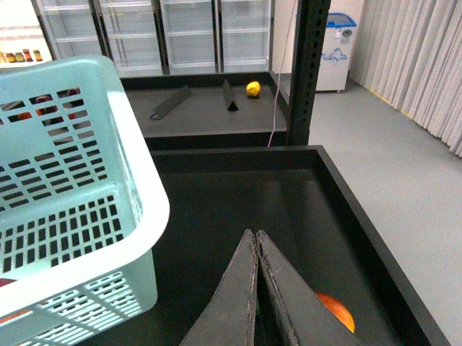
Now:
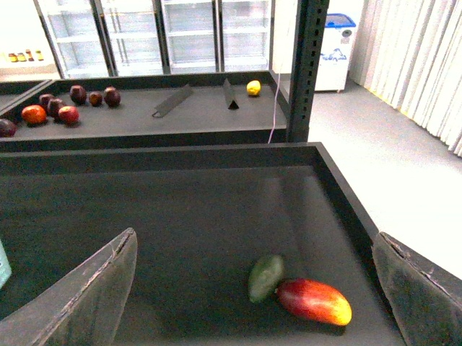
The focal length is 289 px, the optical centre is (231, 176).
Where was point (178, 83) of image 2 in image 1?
[177, 84]
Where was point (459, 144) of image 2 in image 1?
[460, 145]
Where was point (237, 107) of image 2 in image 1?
[236, 109]
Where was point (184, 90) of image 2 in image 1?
[183, 91]
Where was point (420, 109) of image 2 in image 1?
[421, 109]
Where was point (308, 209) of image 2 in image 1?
[309, 214]
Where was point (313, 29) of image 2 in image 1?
[314, 30]
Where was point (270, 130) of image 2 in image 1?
[270, 133]
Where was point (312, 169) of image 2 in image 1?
[313, 173]
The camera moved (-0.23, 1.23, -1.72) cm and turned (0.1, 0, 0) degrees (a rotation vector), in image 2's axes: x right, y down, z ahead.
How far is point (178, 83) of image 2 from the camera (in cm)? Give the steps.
Match in image 1: (177, 84)
Lens distortion: small
With the camera's turn undone = (177, 84) rotated by (-0.1, 0, 0) degrees = (177, 85)
Shift in y = 85 - 83 = 2 px, too small to triangulate
Depth by eye ~ 152.6 cm
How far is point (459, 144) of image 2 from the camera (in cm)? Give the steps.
Match in image 1: (460, 145)
Lens distortion: small
With the camera's turn undone = (460, 145) rotated by (-0.1, 0, 0) degrees = (460, 146)
Shift in y = 146 - 144 = 2 px, too small to triangulate
Depth by eye ~ 222.1 cm
